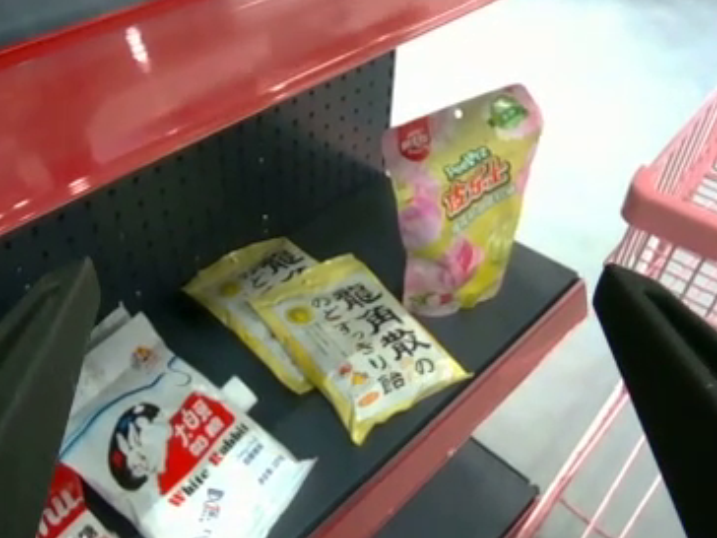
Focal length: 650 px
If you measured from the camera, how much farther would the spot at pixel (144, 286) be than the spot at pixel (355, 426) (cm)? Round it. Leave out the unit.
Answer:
9
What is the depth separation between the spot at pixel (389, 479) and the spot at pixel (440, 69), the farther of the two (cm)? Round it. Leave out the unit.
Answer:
177
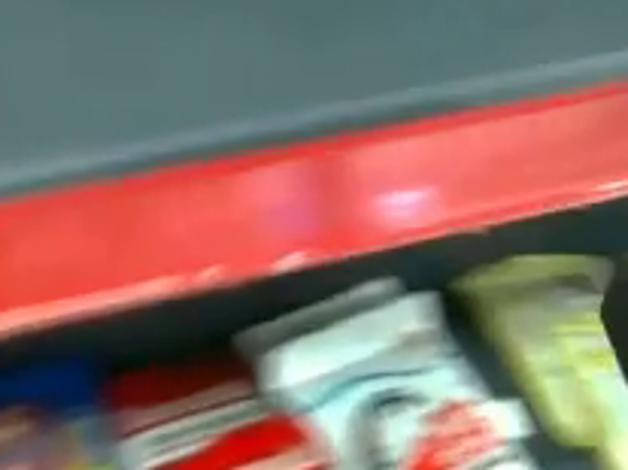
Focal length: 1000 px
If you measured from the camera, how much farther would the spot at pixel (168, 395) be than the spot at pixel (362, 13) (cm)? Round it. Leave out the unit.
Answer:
34
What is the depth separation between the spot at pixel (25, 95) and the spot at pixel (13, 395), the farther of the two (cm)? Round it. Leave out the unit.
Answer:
36
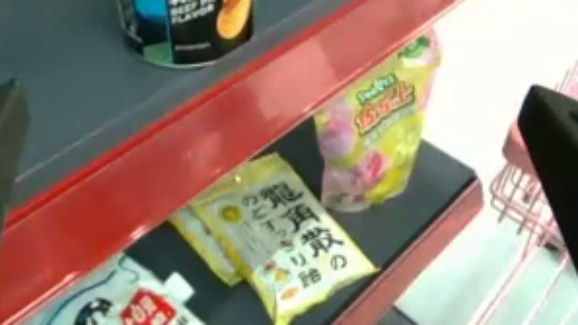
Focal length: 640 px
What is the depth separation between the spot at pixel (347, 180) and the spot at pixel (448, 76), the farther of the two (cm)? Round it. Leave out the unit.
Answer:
100
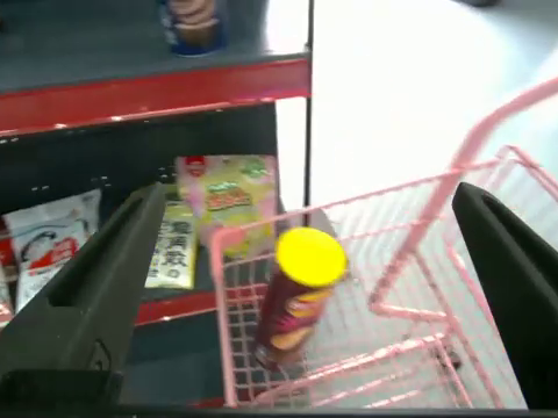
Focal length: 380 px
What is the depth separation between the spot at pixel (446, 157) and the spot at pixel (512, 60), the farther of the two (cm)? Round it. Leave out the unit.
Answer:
56
